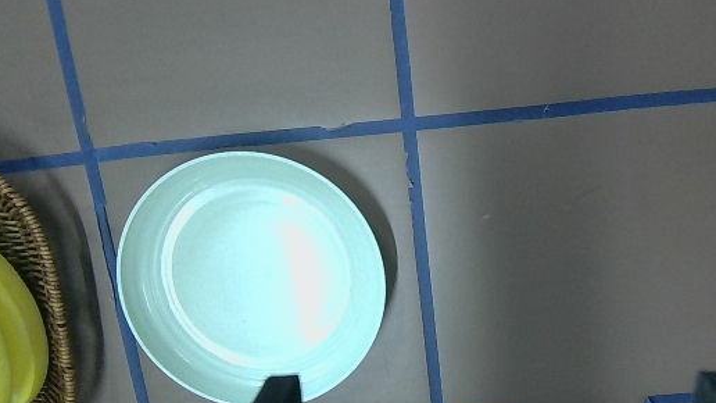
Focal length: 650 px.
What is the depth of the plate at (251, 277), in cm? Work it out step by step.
True size ≈ 19.6 cm
Edges: (118, 292), (382, 262)
Size in the image = sqrt((382 - 118)^2 + (292 - 262)^2) = 266 px
Distance from the camera = focal length * true size / size in the image = 650 * 19.6 / 266 = 47.9 cm
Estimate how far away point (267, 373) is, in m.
0.508
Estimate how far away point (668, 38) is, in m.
0.454
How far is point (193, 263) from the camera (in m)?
0.490
